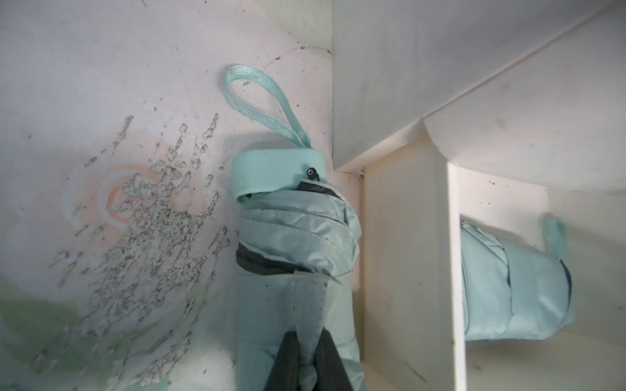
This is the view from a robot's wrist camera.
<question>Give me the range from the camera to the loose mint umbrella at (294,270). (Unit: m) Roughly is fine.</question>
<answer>Approx. 0.09 m</answer>
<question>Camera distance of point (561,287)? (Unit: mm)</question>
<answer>Approx. 167 mm</answer>
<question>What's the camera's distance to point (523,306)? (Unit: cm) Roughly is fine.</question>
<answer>Approx. 15 cm</answer>
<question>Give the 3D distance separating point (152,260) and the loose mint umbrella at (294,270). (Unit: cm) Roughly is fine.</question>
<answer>Approx. 8 cm</answer>
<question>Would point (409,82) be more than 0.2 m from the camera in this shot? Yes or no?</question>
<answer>No</answer>
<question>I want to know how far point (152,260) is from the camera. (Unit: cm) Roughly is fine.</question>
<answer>Approx. 12 cm</answer>
